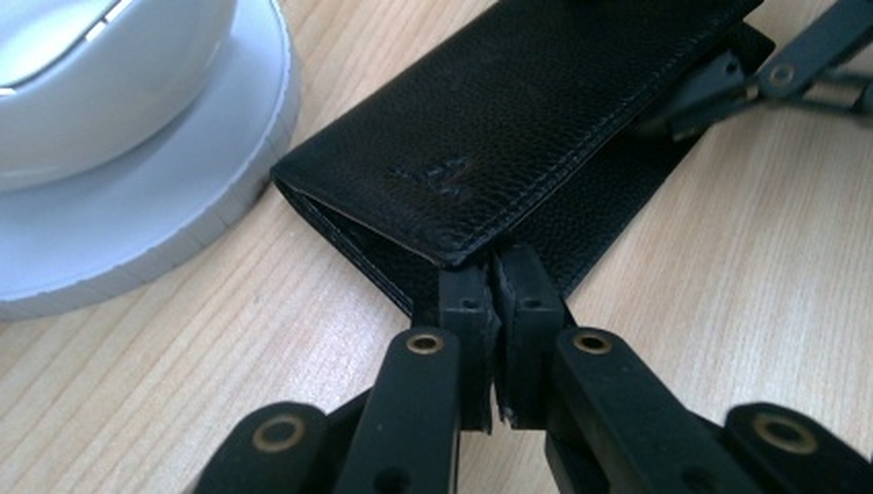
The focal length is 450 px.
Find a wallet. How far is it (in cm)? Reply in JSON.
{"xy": [486, 155], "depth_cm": 10.6}
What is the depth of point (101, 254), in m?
0.130
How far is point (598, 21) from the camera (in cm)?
14.9
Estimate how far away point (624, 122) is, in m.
0.108
